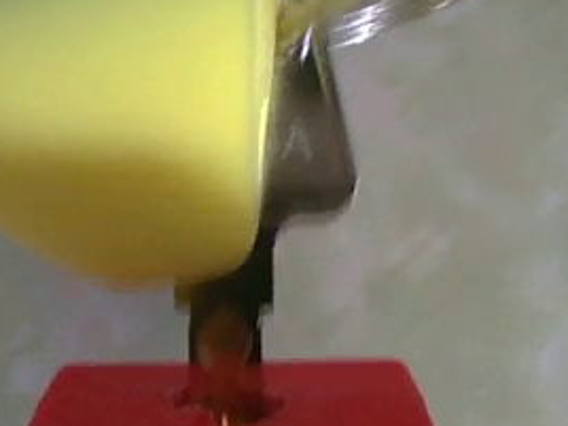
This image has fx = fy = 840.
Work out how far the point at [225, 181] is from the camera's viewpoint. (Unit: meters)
About 0.063 meters.
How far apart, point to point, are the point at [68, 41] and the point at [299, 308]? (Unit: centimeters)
About 20.9 centimeters.
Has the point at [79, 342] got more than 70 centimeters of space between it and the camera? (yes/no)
No.
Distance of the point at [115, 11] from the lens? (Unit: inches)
About 1.9 inches.
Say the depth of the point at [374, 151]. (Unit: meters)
About 0.258 meters.
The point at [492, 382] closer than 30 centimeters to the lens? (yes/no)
Yes.
